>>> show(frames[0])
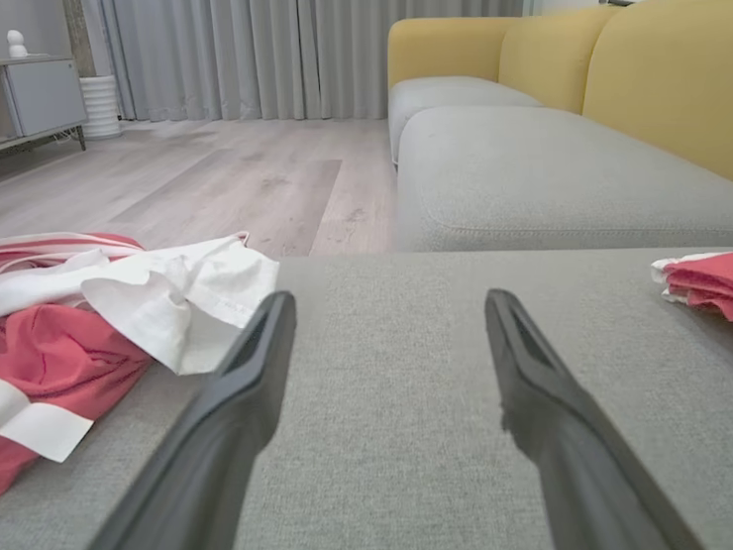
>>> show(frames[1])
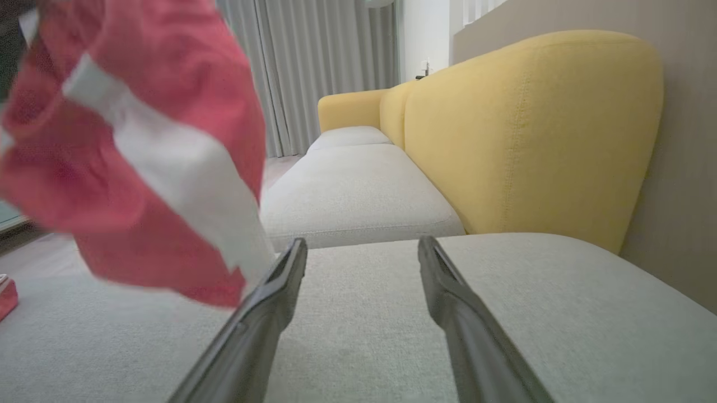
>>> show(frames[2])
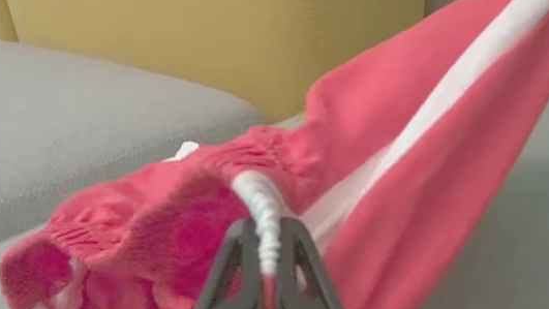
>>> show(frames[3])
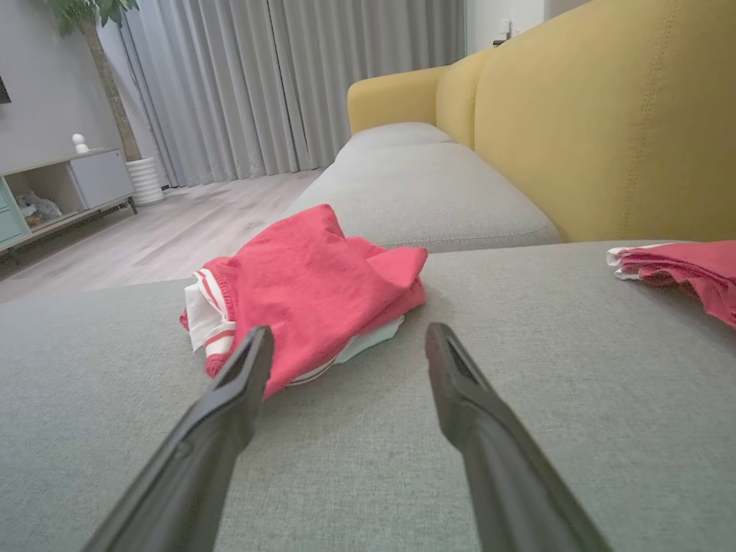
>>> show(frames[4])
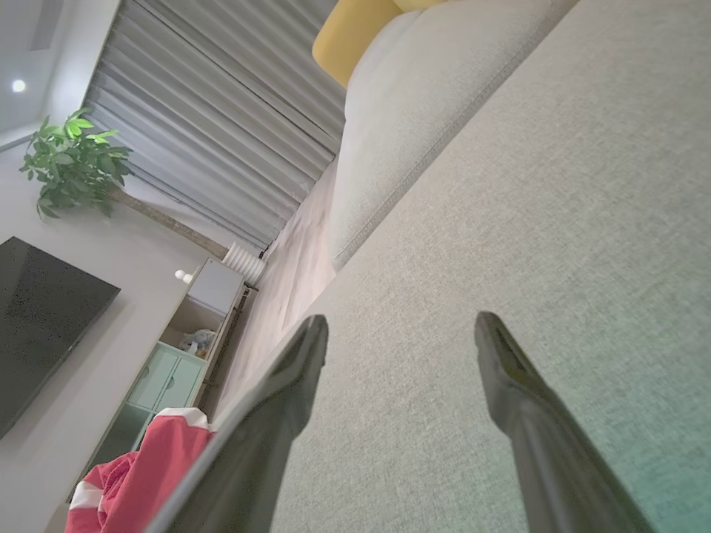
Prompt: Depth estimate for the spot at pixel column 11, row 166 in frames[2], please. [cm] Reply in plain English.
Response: Its depth is about 52 cm.

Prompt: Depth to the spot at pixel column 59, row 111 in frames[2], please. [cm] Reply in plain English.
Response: The spot at pixel column 59, row 111 in frames[2] sits about 63 cm away.

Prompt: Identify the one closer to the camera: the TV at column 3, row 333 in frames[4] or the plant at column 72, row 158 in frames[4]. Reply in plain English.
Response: The TV sits closer.

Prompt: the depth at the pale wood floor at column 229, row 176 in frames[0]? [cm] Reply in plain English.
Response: I'd say 216 cm.

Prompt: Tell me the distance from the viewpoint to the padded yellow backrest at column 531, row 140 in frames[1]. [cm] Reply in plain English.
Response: Estimated at 50 cm.

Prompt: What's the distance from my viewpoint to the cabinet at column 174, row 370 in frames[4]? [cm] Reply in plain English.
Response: Roughly 230 cm from the viewpoint.

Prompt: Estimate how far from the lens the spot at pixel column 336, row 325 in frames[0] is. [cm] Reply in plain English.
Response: The camera is 34 cm from the spot at pixel column 336, row 325 in frames[0].

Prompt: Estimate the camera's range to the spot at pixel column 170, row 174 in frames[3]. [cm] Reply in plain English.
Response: Looks like 380 cm.

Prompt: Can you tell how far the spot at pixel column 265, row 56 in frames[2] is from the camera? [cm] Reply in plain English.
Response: 77 cm.

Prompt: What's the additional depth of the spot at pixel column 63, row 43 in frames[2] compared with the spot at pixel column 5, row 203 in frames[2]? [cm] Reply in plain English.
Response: 76 cm, approximately.

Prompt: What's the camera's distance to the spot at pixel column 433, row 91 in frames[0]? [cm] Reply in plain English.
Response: About 202 cm.

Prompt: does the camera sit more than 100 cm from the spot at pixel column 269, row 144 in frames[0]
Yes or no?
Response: Yes.

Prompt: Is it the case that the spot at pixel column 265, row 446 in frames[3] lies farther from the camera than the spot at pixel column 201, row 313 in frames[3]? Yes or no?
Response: No.

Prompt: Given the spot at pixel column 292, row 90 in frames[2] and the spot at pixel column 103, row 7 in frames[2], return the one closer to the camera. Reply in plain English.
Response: The spot at pixel column 292, row 90 in frames[2] is the nearer one.

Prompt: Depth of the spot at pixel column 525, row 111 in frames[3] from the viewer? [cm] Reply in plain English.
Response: That's 94 cm.

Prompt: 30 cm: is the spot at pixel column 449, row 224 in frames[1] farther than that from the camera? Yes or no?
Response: Yes.

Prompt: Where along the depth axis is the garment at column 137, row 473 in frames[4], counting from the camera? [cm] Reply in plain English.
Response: I'd say 40 cm.

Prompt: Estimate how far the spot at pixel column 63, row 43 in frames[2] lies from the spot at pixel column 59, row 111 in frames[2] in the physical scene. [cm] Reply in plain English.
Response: Approximately 69 cm.

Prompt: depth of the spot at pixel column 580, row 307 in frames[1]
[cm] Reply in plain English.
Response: The spot at pixel column 580, row 307 in frames[1] sits about 27 cm away.

